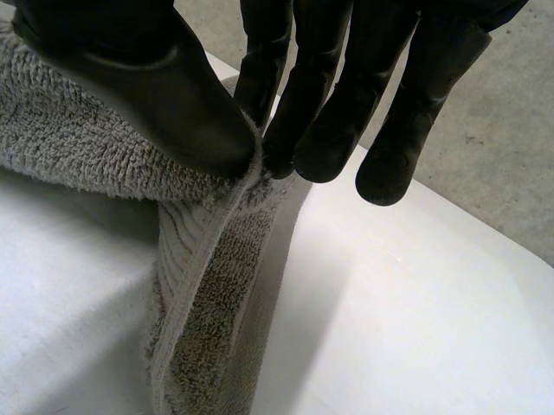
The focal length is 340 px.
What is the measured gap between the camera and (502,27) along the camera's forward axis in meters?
0.510

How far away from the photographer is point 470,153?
0.576 m

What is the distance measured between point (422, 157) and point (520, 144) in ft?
0.480

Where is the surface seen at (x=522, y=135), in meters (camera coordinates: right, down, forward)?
(0.397, -0.111, 0.540)

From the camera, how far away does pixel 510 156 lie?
1.820ft

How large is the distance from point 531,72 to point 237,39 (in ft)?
1.679

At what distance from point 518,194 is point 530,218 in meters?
0.045

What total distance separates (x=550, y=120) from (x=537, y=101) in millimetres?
35

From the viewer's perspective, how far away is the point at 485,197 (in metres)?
0.587

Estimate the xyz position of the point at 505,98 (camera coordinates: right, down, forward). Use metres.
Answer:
(0.366, -0.169, 0.535)

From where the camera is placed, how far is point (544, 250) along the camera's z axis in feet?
1.883

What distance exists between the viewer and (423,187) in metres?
0.601

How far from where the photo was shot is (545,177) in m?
0.543

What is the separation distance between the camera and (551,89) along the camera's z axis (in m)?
0.509

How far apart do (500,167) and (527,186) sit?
52mm

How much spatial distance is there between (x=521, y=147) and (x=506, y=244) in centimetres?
15.8

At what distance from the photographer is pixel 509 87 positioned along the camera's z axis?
1.734 feet

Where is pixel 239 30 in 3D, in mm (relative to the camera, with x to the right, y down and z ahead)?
(-69, -347, 676)
